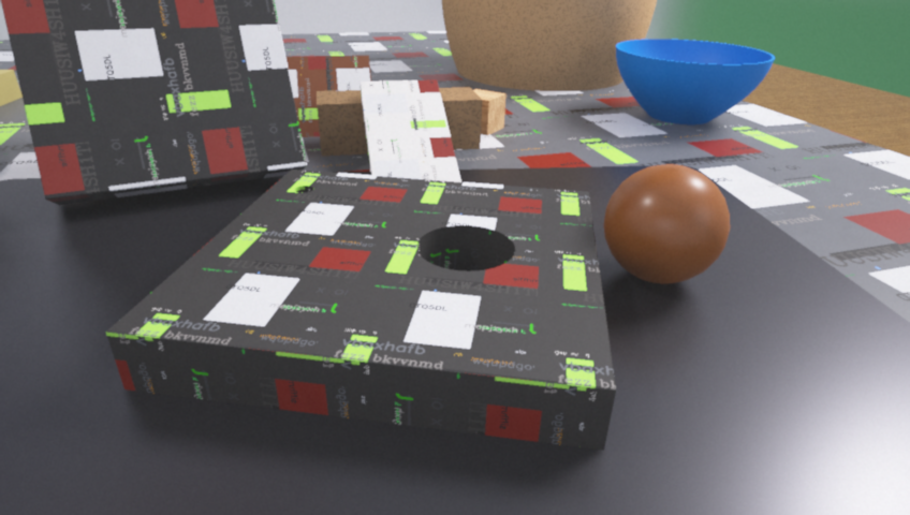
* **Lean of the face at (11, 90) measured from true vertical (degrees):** 0
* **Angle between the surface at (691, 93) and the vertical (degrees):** 31
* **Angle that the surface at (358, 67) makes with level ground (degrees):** 48
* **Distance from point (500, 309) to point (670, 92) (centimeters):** 37.1
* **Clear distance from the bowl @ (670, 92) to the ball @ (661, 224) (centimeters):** 23.4
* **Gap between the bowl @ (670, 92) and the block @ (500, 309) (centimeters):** 23.3
